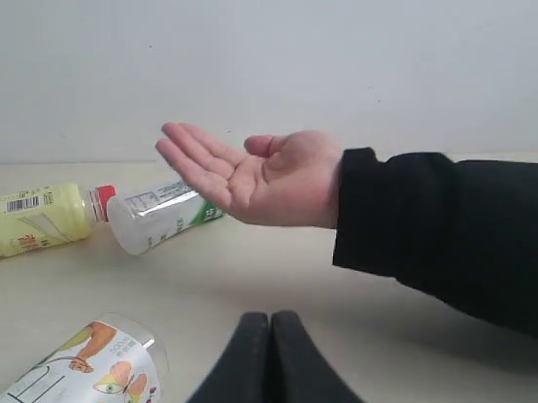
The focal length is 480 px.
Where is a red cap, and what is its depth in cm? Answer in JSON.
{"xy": [105, 201], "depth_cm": 53.5}
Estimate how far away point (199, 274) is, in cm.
47.4
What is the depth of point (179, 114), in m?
0.684
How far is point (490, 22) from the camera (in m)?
0.579
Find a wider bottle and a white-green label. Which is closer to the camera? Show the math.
Wider bottle: at (62, 402), depth ≈ 27.4 cm
White-green label: at (159, 216), depth ≈ 48.7 cm
Comparison: 27.4 < 48.7
Closer: wider bottle
